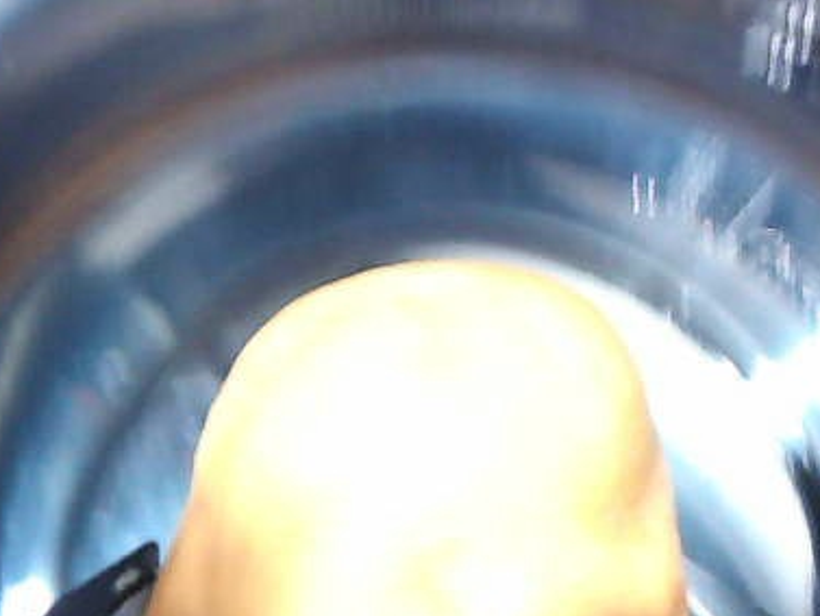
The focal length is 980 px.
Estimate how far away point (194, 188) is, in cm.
16.8
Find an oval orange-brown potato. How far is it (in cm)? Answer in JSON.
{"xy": [416, 610], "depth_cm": 8.5}
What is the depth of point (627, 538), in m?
0.094
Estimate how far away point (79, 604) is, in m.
0.110
